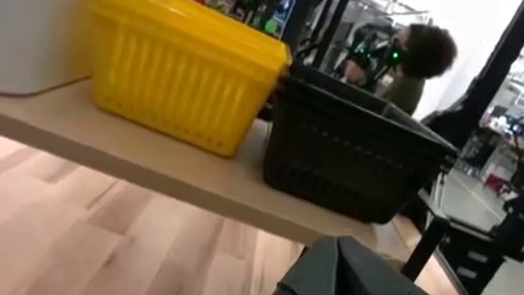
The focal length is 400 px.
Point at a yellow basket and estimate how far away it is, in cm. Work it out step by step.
Position in the image: (181, 66)
Edge pixels: (88, 30), (266, 102)
Size in pixels = sqrt((266 - 88)**2 + (102 - 30)**2) = 192 px
Real size ~ 11.1 cm
Distance from the camera = focal length * real size / size in pixels = 400 * 11.1 / 192 = 23.1 cm
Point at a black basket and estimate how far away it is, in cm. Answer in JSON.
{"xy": [352, 146], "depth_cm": 24.1}
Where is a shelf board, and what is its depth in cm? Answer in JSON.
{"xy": [156, 159], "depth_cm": 22.6}
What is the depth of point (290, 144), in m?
0.244
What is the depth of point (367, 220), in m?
0.272
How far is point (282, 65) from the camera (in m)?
0.236
